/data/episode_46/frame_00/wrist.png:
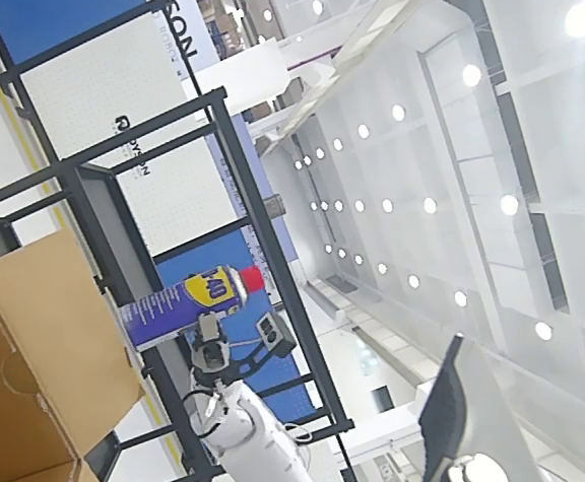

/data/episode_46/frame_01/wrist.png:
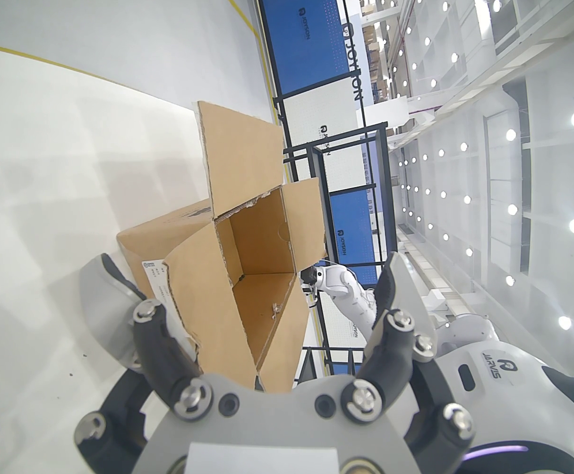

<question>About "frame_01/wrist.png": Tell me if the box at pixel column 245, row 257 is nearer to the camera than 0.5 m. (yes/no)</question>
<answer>no</answer>
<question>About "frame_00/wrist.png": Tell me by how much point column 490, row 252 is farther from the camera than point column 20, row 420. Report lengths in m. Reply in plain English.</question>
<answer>My estimate is 4.95 m.</answer>
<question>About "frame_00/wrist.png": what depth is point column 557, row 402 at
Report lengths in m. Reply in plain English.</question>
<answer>Approximately 5.08 m.</answer>
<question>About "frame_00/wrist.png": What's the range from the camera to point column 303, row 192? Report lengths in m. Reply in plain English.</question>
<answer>The depth is 6.60 m.</answer>
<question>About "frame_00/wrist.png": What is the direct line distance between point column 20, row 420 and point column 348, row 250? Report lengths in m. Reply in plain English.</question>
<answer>About 6.42 m apart.</answer>
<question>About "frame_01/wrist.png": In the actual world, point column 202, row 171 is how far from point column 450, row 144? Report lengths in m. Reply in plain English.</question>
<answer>Roughly 6.08 m in a straight line.</answer>
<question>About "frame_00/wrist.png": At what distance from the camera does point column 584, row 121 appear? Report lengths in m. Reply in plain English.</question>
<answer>Somewhere near 4.03 m.</answer>
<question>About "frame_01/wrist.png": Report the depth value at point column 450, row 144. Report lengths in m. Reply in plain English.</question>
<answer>Roughly 4.92 m.</answer>
